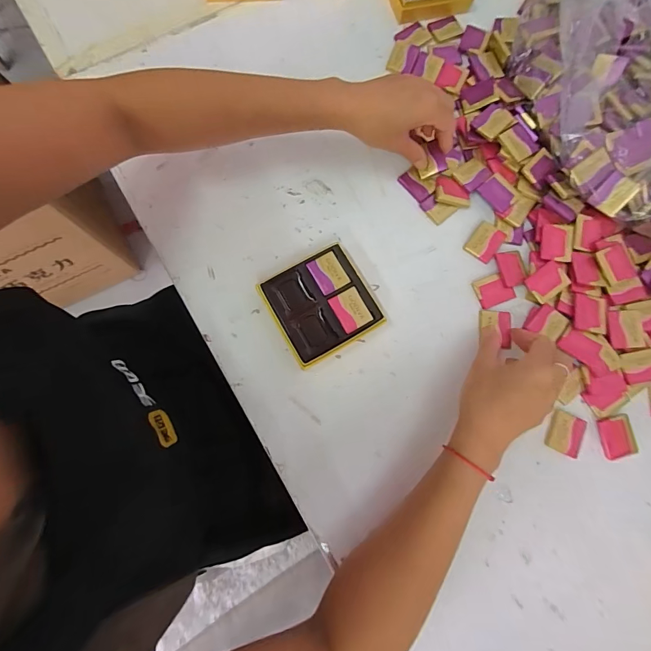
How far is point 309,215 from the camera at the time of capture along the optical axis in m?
0.43

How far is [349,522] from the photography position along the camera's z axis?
0.37 meters

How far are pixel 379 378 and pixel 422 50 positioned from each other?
41.4cm

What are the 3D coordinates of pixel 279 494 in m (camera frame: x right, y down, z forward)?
(-0.059, 0.214, 0.500)

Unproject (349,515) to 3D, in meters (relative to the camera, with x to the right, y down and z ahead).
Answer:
(0.022, 0.176, 0.369)

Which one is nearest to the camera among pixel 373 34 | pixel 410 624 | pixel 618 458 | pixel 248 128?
pixel 410 624

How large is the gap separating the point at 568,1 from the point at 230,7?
41.7cm

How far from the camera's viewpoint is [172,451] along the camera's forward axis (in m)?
0.47

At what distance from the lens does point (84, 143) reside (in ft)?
1.01

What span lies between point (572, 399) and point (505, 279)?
0.14 meters

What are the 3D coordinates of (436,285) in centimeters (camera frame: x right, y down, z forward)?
(12.2, -4.5, 42.4)

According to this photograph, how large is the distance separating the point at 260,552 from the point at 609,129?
2.333 ft

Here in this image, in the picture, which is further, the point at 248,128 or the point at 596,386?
the point at 596,386

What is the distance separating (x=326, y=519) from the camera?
1.209ft

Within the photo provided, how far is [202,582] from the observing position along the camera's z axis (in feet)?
2.54

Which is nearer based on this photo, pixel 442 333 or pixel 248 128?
pixel 248 128

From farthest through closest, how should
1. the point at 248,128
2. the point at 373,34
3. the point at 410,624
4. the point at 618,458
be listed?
the point at 373,34, the point at 618,458, the point at 248,128, the point at 410,624

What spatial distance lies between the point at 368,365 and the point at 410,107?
0.26 metres

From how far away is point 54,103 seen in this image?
28.9 cm

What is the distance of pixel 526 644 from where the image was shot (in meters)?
0.36

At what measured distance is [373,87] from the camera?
358 millimetres

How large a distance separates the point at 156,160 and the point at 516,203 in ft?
1.36

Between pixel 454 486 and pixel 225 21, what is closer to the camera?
pixel 454 486
